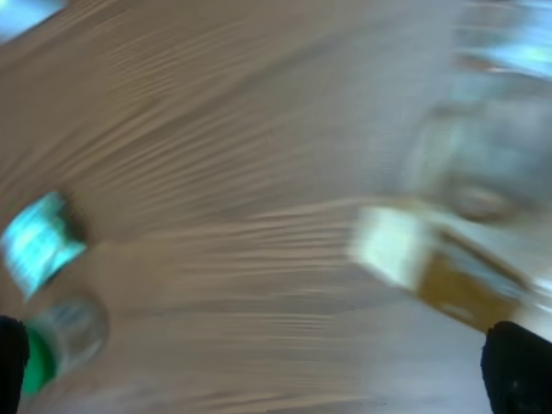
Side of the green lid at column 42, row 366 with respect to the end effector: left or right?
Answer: Left
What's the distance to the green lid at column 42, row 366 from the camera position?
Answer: Roughly 43 cm
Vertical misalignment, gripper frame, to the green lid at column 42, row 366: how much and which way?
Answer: Down: 27 cm
